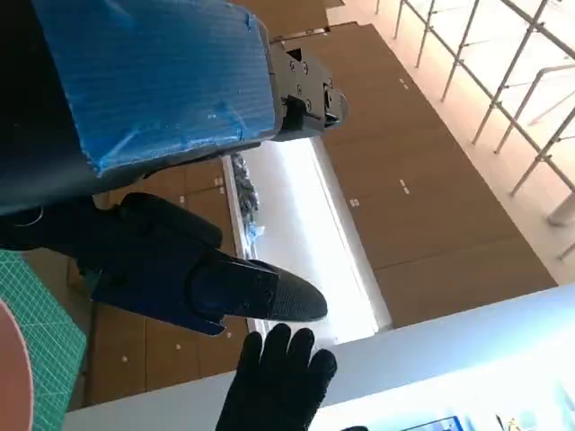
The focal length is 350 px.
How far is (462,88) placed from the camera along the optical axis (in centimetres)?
314.2

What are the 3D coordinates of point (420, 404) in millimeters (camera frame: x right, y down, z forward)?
(391, 547, 1023)

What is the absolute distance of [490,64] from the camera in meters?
2.980

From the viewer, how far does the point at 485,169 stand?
2656 millimetres

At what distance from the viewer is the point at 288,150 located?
2680 mm

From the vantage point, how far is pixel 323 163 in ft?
7.685

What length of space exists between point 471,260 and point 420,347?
3.219ft

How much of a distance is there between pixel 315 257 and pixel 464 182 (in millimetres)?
987

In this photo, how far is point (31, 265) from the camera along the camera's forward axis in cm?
147.0

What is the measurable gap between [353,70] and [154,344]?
7.970 feet

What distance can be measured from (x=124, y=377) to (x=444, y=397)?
4.565 feet

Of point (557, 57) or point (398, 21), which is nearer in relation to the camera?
point (557, 57)

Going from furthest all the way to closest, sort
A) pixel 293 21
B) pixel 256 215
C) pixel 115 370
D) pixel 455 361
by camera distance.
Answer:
pixel 293 21 > pixel 256 215 > pixel 115 370 > pixel 455 361

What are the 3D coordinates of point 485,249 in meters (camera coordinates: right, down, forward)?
(1.037, 0.164, 1.821)

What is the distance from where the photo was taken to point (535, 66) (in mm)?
2647

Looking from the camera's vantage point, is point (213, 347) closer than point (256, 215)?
Yes

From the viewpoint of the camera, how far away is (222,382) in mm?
956

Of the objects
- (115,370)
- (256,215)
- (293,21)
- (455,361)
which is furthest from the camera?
(293,21)

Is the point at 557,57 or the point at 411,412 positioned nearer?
the point at 411,412

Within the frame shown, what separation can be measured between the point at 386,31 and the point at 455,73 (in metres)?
0.954

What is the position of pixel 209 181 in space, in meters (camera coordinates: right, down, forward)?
(-0.495, -0.233, 2.282)

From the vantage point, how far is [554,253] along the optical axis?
2226mm

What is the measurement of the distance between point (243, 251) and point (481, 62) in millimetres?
2699
